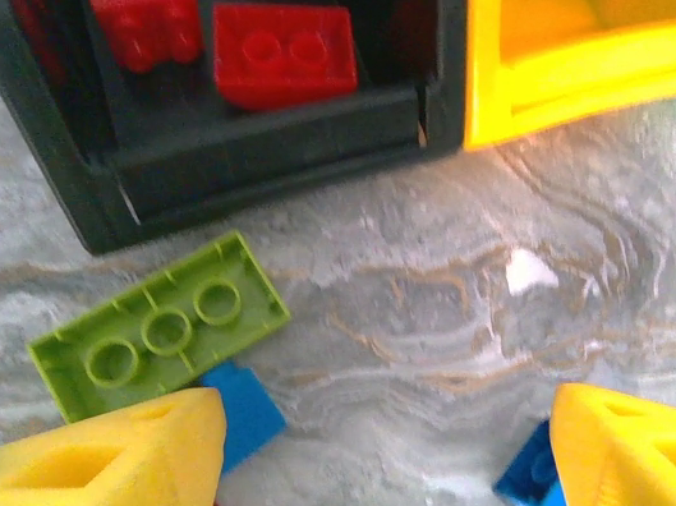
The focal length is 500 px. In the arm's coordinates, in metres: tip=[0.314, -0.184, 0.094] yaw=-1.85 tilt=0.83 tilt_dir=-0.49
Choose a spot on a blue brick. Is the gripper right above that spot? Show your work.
Blue brick: at (247, 409)
Where the gripper would land: (333, 414)
Gap right in the image ≈ -0.027 m
Gap up in the image ≈ 0.001 m
Image right, in the arm's axes = (cos(yaw), sin(yaw)) = (cos(-1.85), sin(-1.85)) = (-0.276, -0.961)
Image up, in the arm's axes = (-sin(yaw), cos(yaw)) = (0.961, -0.276)
Move = gap right * image right + gap up * image up = -0.027 * (-0.276, -0.961) + 0.001 * (0.961, -0.276) = (0.008, 0.026) m
Target = tip + move = (0.314, -0.184) + (0.008, 0.026) = (0.322, -0.158) m
Distance to move = sqrt(0.008^2 + 0.026^2) = 0.027 m
Lined up (within 0.02 m)? 0.027 >= 0.02, so no
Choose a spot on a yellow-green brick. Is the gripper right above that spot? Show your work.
Yellow-green brick: at (155, 327)
Where the gripper would land: (333, 414)
Gap right in the image ≈ -0.056 m
Gap up in the image ≈ 0.024 m
Image right, in the arm's axes = (cos(yaw), sin(yaw)) = (cos(-1.85), sin(-1.85)) = (-0.276, -0.961)
Image up, in the arm's axes = (-sin(yaw), cos(yaw)) = (0.961, -0.276)
Move = gap right * image right + gap up * image up = -0.056 * (-0.276, -0.961) + 0.024 * (0.961, -0.276) = (0.039, 0.047) m
Target = tip + move = (0.314, -0.184) + (0.039, 0.047) = (0.353, -0.137) m
Distance to move = sqrt(0.039^2 + 0.047^2) = 0.061 m
Lined up (within 0.02 m)? 0.061 >= 0.02, so no
